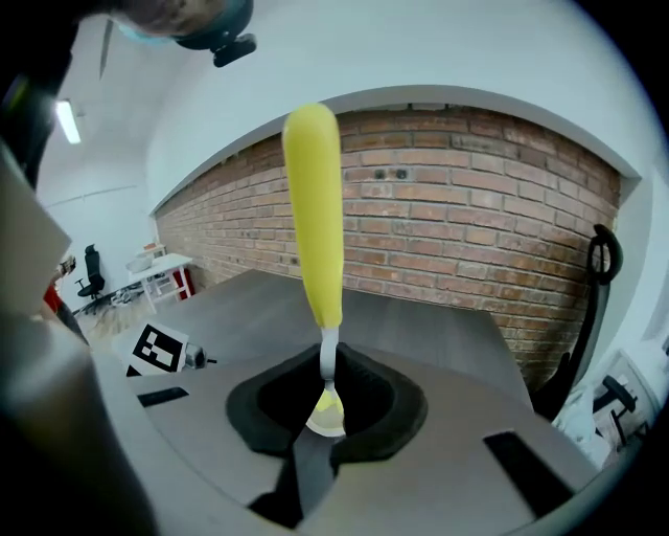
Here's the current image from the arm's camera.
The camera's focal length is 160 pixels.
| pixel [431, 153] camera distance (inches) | 15.4 |
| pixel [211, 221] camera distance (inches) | 39.5 |
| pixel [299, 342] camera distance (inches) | 15.4 |
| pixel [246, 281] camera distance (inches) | 29.7 |
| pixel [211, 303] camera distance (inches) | 21.8 |
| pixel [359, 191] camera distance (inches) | 20.8 |
